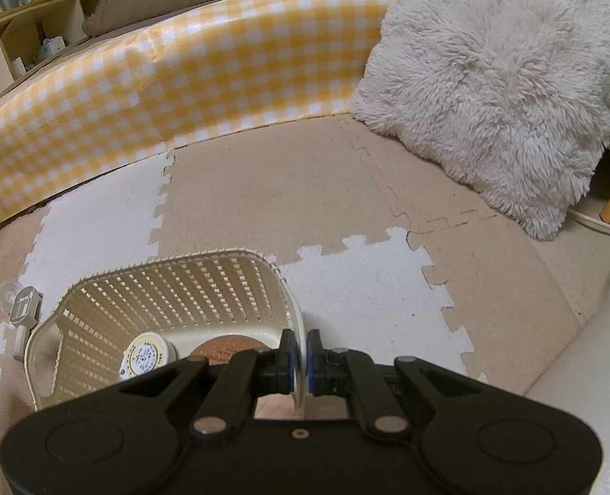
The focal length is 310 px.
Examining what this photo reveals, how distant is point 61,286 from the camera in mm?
325

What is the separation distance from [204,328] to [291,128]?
0.352 m

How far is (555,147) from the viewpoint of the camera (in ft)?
0.753

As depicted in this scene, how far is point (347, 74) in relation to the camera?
45.1 centimetres

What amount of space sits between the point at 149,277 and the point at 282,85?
0.378 m

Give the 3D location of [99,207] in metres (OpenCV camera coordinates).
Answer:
(-0.335, -0.070, 0.421)

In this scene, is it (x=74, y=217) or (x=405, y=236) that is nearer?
(x=405, y=236)

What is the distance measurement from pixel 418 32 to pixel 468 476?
0.422m

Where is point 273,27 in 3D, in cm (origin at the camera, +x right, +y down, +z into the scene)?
(-4.3, -31.0, 35.1)

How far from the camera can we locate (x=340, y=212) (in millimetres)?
347

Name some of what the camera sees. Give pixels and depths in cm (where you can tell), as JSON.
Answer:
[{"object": "round white tin", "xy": [145, 356], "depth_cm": 23.3}, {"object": "clear suction cup", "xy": [6, 294]}, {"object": "fluffy white pillow", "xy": [499, 80], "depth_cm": 23.9}, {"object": "yellow checked cushion wall", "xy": [164, 85], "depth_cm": 38.1}, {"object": "cable", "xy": [595, 221]}, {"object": "brown cork disc", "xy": [230, 348]}]

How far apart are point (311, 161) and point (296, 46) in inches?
7.17

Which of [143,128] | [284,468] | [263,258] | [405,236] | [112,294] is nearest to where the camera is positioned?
[284,468]

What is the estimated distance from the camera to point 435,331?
24.6cm

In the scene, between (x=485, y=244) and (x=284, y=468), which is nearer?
(x=284, y=468)

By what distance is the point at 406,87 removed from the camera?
0.346 metres

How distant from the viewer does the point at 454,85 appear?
0.285m

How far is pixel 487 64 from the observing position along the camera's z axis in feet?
0.793
